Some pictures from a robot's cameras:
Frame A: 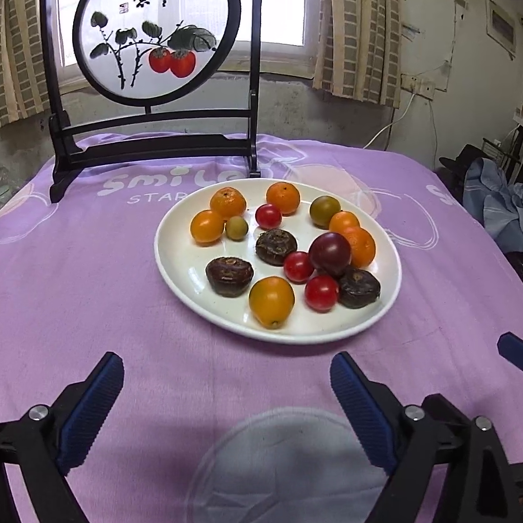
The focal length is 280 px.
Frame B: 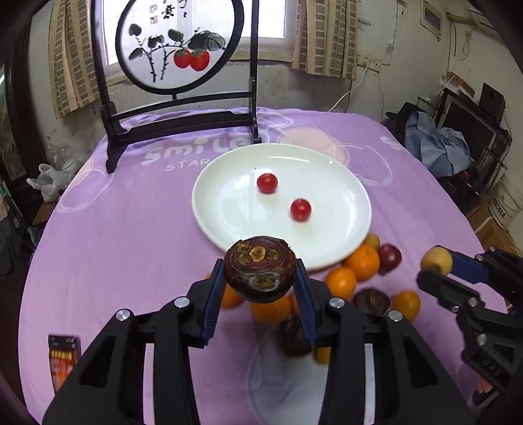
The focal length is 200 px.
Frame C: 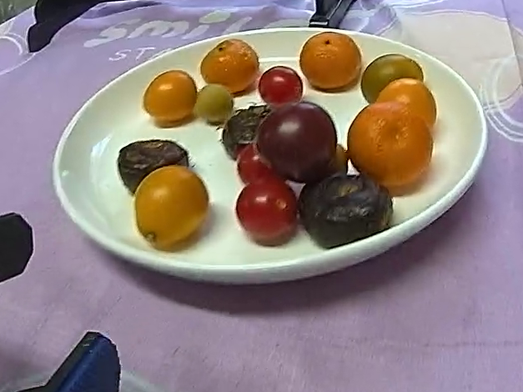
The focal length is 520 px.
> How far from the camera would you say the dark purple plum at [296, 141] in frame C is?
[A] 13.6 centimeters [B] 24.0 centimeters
B
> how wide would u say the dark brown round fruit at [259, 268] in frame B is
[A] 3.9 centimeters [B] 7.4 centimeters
A
